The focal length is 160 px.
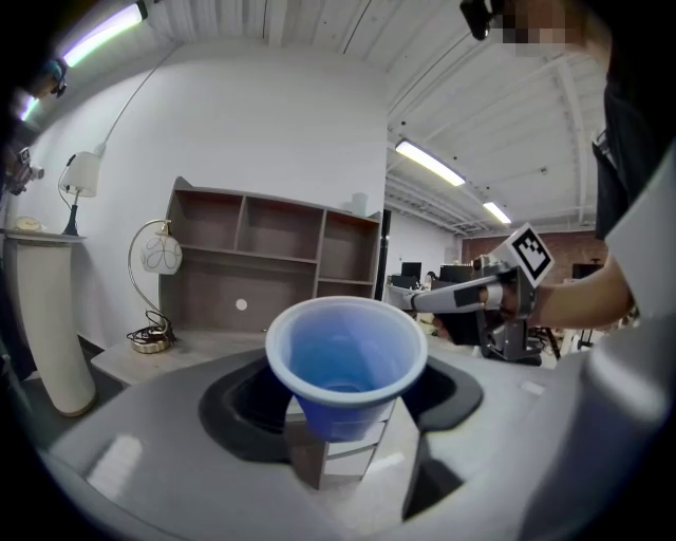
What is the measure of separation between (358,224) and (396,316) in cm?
68.2

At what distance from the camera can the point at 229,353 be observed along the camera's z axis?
0.43 meters

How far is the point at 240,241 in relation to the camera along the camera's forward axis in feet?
1.73

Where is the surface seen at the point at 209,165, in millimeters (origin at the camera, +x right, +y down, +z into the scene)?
(-605, -490, 539)

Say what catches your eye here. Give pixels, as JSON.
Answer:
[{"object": "cup", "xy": [344, 365]}, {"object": "grey wooden shelf", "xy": [275, 255]}]

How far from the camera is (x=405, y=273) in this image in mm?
3352

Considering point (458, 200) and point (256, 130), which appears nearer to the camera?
point (256, 130)

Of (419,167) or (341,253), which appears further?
(419,167)

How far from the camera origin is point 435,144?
5.330 ft

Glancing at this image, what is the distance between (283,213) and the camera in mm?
662

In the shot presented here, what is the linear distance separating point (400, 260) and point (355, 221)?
3.29 meters

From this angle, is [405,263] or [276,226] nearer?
[276,226]

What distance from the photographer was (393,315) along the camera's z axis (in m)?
0.10

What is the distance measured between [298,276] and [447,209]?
387.2cm

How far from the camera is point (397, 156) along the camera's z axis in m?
1.99

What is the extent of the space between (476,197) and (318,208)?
11.011ft

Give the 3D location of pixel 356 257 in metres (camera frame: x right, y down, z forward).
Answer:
(0.084, -0.064, 0.778)

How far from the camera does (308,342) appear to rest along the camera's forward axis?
0.11 metres
